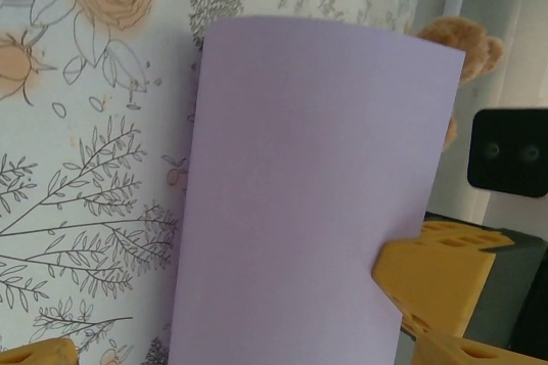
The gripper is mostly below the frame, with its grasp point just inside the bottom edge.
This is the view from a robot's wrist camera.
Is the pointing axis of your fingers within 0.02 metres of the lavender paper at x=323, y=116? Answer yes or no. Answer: No.
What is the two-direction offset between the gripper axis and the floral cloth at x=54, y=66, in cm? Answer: Move the gripper 6.1 centimetres left and 5.7 centimetres up.
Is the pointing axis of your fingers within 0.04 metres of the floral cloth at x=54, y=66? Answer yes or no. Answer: No.
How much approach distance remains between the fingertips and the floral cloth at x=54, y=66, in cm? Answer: 6.5 centimetres forward.
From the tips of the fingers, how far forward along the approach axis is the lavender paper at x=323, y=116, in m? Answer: About 0.067 metres along the axis.
